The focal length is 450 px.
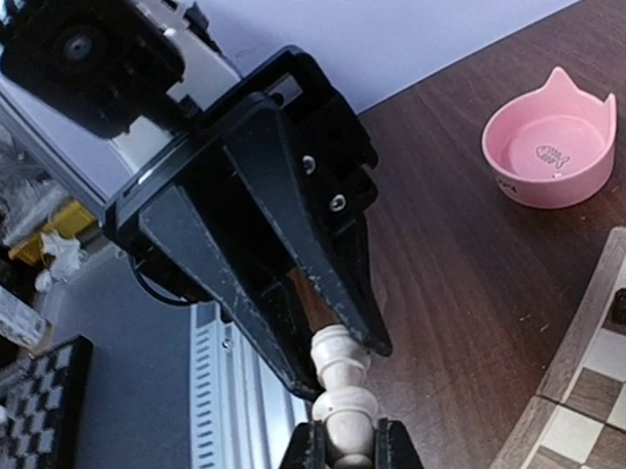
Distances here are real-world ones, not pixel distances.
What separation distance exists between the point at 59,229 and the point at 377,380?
73.1cm

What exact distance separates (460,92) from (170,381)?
0.484m

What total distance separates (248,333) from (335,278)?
0.029 meters

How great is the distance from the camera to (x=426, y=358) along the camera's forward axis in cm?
33.7

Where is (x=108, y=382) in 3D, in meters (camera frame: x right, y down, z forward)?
(-0.261, 0.191, 0.513)

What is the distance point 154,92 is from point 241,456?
33.5 cm

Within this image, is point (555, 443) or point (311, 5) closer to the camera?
point (555, 443)

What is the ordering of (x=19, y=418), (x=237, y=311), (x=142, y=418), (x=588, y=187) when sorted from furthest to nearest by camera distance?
(x=19, y=418), (x=142, y=418), (x=588, y=187), (x=237, y=311)

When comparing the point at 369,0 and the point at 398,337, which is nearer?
the point at 398,337

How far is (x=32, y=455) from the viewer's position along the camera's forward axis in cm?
45.5

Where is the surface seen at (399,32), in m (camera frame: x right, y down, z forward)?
(0.125, -0.294, 0.596)

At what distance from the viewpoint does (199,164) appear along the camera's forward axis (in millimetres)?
143

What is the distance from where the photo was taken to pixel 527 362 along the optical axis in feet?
0.950

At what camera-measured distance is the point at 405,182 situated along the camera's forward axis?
0.472m

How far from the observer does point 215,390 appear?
0.423m

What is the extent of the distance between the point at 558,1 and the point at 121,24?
725 millimetres

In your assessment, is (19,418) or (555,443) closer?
(555,443)

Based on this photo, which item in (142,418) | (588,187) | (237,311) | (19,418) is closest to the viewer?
(237,311)

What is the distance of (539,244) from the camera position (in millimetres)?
341

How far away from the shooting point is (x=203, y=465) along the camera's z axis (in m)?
0.370

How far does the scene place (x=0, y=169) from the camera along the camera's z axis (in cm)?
83.1

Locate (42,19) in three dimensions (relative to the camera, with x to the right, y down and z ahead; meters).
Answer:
(-0.065, -0.049, 0.085)

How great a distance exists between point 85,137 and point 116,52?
598 millimetres
